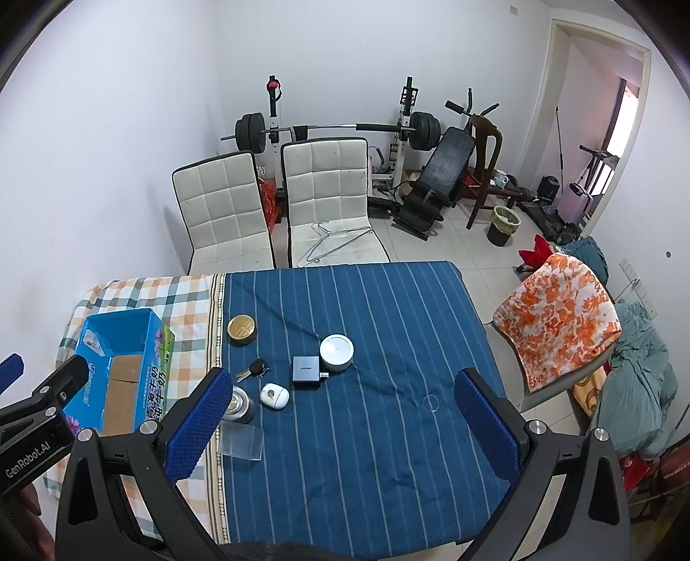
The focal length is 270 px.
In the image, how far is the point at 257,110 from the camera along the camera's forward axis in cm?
166.6

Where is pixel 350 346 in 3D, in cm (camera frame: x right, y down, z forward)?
(1.7, 10.5, 52.4)

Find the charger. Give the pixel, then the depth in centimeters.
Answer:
(305,370), 49.6 centimeters

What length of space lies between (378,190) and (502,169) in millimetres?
1446

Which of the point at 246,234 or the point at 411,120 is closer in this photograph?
the point at 246,234

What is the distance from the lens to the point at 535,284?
0.745 m

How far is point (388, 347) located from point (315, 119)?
6.542 feet

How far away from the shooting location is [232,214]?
3.675 feet

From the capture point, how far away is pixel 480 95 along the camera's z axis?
1584mm

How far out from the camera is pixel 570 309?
0.609 metres

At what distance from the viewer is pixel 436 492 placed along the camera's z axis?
1.207 ft

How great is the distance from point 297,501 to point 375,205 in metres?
2.015

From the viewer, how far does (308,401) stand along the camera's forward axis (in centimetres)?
48.0

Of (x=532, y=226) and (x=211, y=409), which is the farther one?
(x=532, y=226)

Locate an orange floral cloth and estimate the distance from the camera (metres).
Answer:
[556, 319], 0.662 metres

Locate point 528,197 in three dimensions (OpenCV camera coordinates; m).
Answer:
(2.065, -1.063, 2.266)

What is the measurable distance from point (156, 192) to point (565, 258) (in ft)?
5.534

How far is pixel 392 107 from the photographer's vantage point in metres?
1.762
